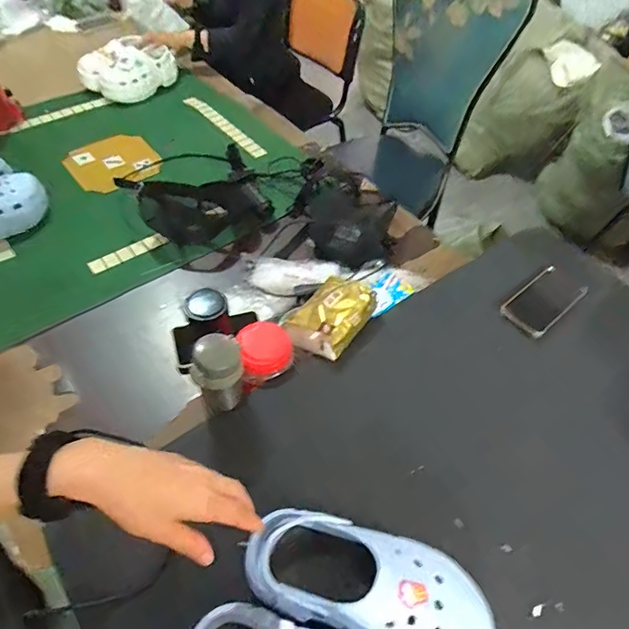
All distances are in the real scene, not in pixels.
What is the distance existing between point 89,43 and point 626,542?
6.490 feet

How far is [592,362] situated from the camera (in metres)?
0.765

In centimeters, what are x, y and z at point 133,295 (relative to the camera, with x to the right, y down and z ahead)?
(-36.2, -3.7, 93.2)

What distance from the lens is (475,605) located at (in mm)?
475

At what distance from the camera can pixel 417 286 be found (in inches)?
35.48

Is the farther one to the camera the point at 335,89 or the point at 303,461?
the point at 335,89

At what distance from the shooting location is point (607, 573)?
680 mm

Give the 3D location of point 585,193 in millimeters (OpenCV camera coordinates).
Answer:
(986, -441, 1724)

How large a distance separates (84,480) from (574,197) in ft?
6.282

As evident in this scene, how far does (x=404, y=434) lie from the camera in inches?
31.06

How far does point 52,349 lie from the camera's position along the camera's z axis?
847 mm

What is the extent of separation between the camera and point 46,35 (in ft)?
4.920

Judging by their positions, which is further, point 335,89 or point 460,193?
point 460,193

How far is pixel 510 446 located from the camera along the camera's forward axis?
77.7cm

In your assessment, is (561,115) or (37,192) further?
(561,115)

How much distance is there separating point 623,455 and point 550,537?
6.56 inches

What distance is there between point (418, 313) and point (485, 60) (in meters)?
1.066

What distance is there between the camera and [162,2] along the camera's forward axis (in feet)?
5.036

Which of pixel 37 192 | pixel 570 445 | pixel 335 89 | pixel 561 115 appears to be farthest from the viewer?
pixel 335 89

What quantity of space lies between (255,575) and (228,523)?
134mm

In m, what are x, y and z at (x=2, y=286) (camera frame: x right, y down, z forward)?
(-0.645, -0.057, 0.962)

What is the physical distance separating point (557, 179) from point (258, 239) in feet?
4.699

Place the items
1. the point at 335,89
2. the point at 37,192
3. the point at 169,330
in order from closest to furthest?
the point at 169,330, the point at 37,192, the point at 335,89
